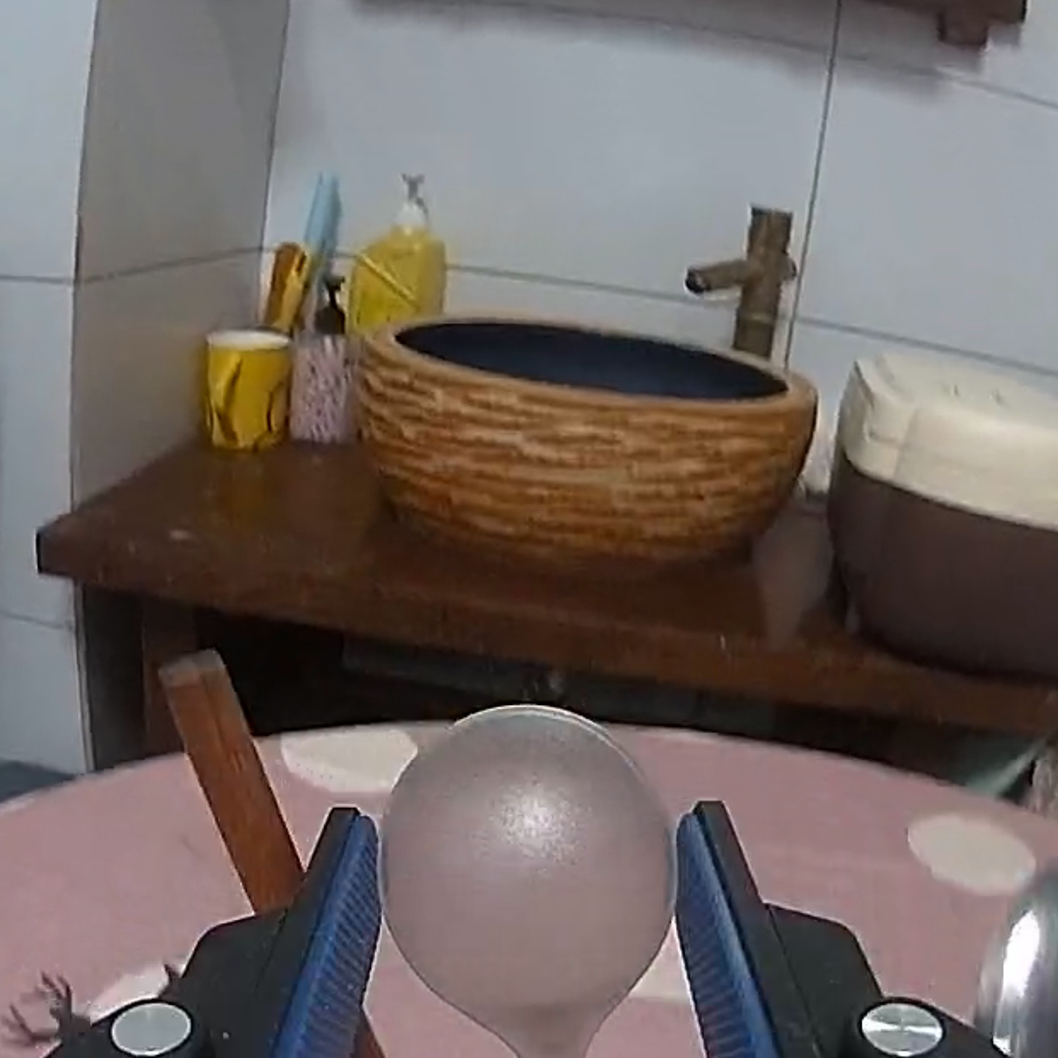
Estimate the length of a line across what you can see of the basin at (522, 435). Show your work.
Physical span ≈ 34.3 cm
Edge pixels: (358, 418), (797, 475)
Apparent span = √((797 - 358)² + (475 - 418)²) = 443 px
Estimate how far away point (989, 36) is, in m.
0.920
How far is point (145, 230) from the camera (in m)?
0.833
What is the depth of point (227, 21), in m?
0.886
